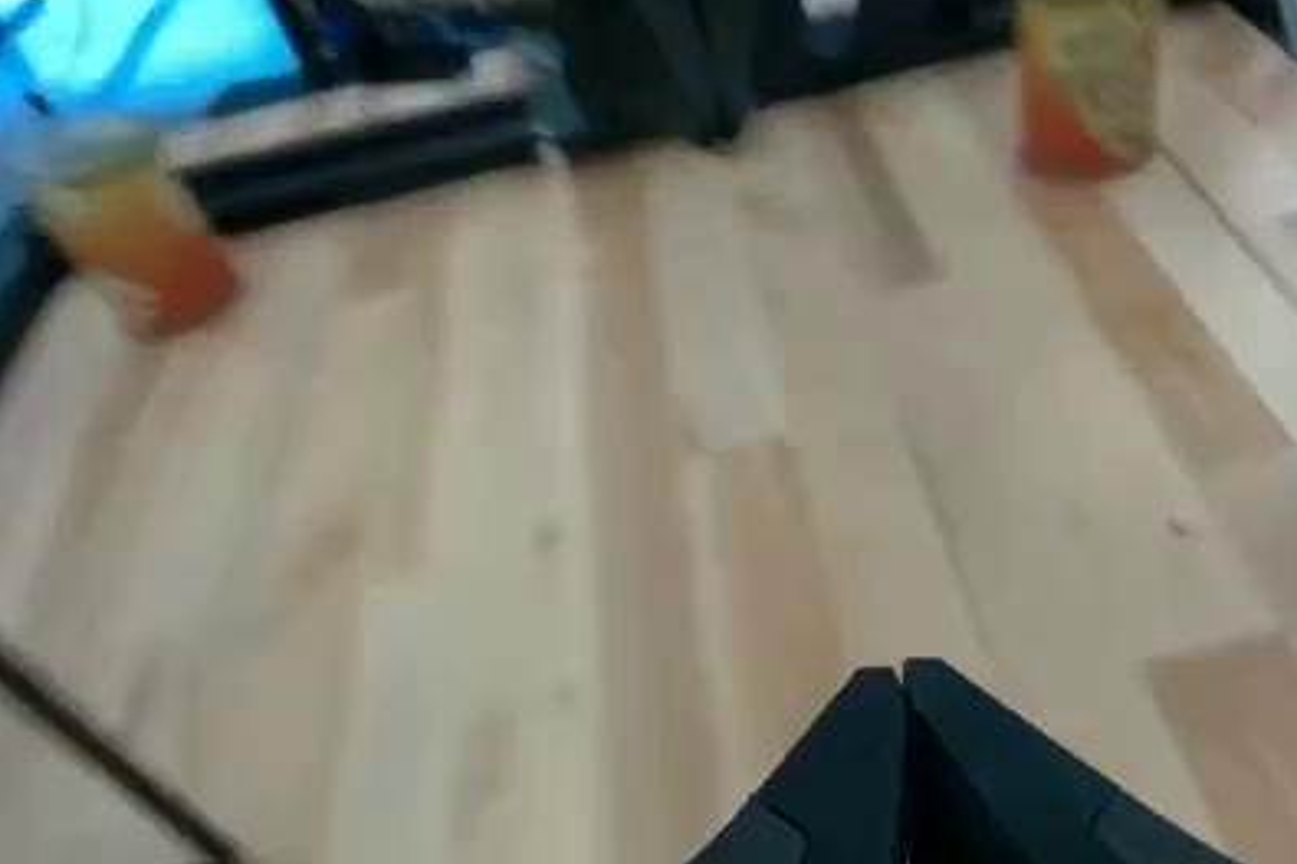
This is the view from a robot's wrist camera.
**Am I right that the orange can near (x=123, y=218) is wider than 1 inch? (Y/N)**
Y

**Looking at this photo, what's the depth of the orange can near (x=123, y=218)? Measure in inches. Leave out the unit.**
20

